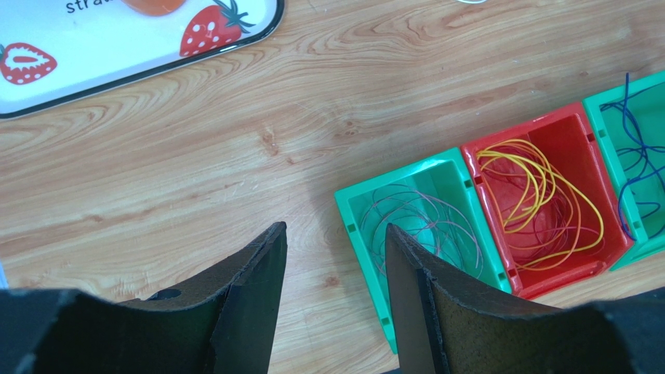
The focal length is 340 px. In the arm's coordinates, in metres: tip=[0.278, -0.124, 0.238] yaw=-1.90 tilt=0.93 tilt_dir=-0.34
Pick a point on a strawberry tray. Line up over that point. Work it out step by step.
Strawberry tray: at (84, 45)
Spot straight below the gripper: (334, 217)
Error right in the picture: about -0.280 m
Error up in the picture: about 0.188 m
Picture right, in the arm's axes = (cos(yaw), sin(yaw)) = (cos(-1.90), sin(-1.90)) = (-0.323, -0.946)
Picture up, in the arm's axes = (-sin(yaw), cos(yaw)) = (0.946, -0.323)
Move = error right * picture right + error up * picture up = -0.280 * (-0.323, -0.946) + 0.188 * (0.946, -0.323) = (0.268, 0.204) m
Goal = tip + move = (0.278, -0.124) + (0.268, 0.204) = (0.546, 0.080) m
Length of the move = sqrt(0.268^2 + 0.204^2) = 0.337 m
Lined up before moving (within 0.02 m)? 0.337 >= 0.02, so no
